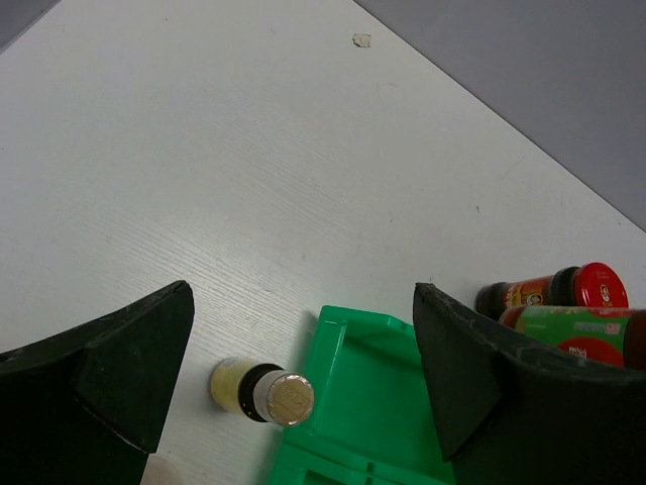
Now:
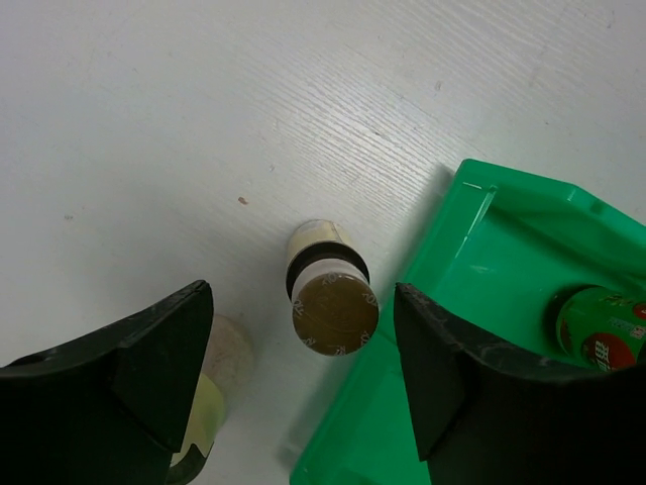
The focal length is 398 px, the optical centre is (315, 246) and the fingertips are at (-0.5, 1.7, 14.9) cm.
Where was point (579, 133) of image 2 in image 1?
[387, 282]
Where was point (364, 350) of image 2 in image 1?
[278, 459]
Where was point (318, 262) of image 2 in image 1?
[266, 374]
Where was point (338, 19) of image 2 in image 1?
[234, 217]
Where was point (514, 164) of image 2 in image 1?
[353, 305]
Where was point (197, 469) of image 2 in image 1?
out of view
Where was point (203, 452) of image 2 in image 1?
out of view
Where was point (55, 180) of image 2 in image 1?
out of view
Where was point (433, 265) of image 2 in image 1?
[318, 380]
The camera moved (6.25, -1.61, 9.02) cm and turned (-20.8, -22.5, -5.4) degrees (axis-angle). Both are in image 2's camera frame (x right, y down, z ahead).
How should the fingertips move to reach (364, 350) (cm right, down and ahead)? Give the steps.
Match in image 1: (278, 459)
Lens distortion: small
With the camera's turn undone = (278, 459) rotated by (20.8, 22.5, 5.4) degrees = (423, 303)
Disparity in x = 423 - 364 = 59 px
Pixels from centre = 423 - 315 = 108 px
Depth = (focal length × move right - pixels from centre × move ahead) / disparity = (398 × 6.25 - 108 × 9.02) / 59 = (2487.5 - 974.16) / 59 = 1513.34 / 59 = 25.6 cm
Right of the camera = (x - centre x) × depth / focal length = (364 - 315) × 25.6 / 398 = 3.2 cm
Down from the camera = (y - centre y) × depth / focal length = (350 - 246) × 25.6 / 398 = 6.7 cm
Offset = (right, down, depth) - fingertips = (3.2, 6.7, 25.6) - (-0.5, 1.7, 14.9) = (3.7, 5.0, 10.7) cm
Between the fingers? no
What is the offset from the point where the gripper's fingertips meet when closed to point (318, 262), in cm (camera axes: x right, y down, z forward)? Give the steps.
Match in image 1: (266, 374)
Lens distortion: small
With the camera's turn undone = (266, 374) rotated by (20.8, 22.5, 5.4) degrees = (420, 228)
Disparity in x = 420 - 318 = 102 px
Pixels from centre = 420 - 315 = 105 px
Depth = (focal length × move right - pixels from centre × move ahead) / disparity = (398 × 6.25 - 105 × 9.02) / 102 = (2487.5 - 947.1) / 102 = 1540.4 / 102 = 15.1 cm
Right of the camera = (x - centre x) × depth / focal length = (318 - 315) × 15.1 / 398 = 0.1 cm
Down from the camera = (y - centre y) × depth / focal length = (262 - 246) × 15.1 / 398 = 0.6 cm
Offset = (right, down, depth) - fingertips = (0.1, 0.6, 15.1) - (-0.5, 1.7, 14.9) = (0.6, -1.1, 0.2) cm
Between the fingers? maybe
